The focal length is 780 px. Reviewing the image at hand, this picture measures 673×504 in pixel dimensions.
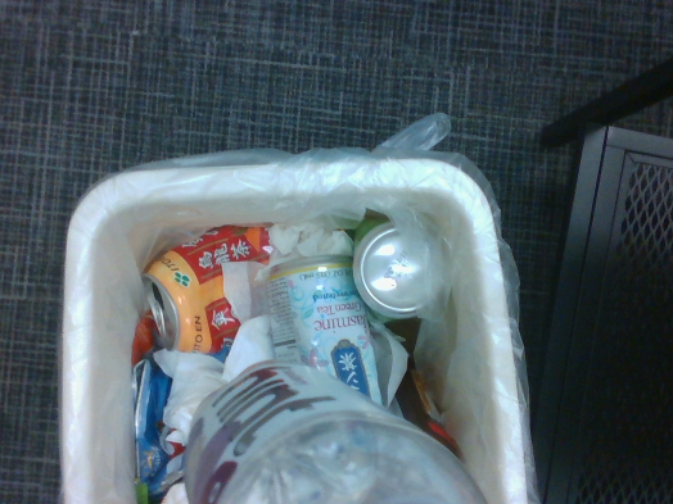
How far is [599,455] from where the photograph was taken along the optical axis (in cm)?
79.2

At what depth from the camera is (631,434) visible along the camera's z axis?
79.8 centimetres

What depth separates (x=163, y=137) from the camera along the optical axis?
2.702 ft

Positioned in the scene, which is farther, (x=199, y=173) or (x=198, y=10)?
(x=198, y=10)

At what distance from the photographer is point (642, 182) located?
80.9cm

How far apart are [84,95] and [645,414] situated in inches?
26.18

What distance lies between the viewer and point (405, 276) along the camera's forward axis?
0.484 m

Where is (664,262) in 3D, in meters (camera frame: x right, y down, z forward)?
(0.336, 0.011, 0.811)

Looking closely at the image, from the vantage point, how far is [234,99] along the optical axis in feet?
2.728

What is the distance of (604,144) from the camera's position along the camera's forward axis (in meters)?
0.811

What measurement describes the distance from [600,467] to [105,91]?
637mm

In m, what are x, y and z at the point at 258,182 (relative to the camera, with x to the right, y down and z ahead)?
(-0.043, -0.039, 0.430)

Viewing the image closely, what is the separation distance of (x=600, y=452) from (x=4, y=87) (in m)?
0.713

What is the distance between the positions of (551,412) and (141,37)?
0.575m

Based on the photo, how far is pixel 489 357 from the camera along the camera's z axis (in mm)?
434

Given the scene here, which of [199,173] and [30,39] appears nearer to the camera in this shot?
[199,173]

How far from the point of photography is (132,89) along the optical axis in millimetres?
820

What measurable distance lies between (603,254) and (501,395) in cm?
42.3

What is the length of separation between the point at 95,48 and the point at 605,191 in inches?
21.62

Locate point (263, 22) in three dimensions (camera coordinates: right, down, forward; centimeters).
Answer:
(-7.8, -24.6, 83.5)
